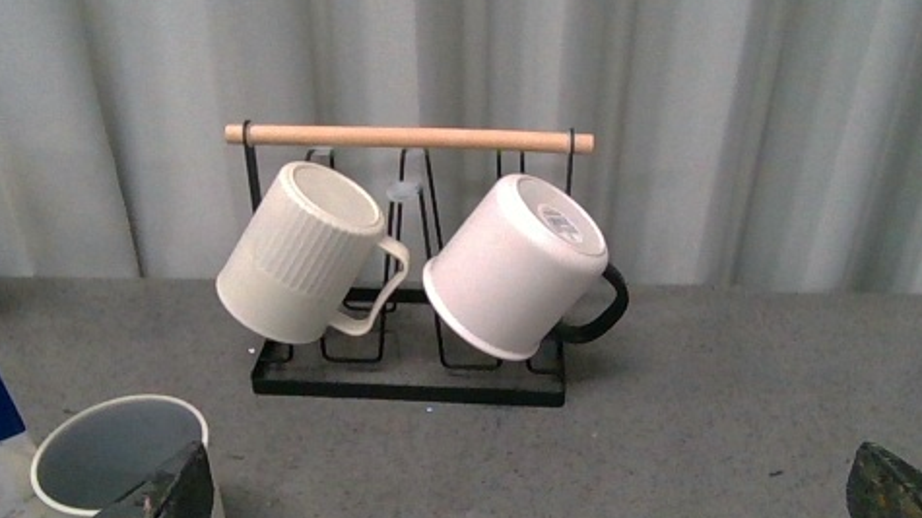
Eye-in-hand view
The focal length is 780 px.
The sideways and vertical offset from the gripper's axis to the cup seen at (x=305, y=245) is 99mm left and 145mm down.
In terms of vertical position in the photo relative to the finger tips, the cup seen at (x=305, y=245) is further up.
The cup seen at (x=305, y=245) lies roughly 391mm from the fingertips.
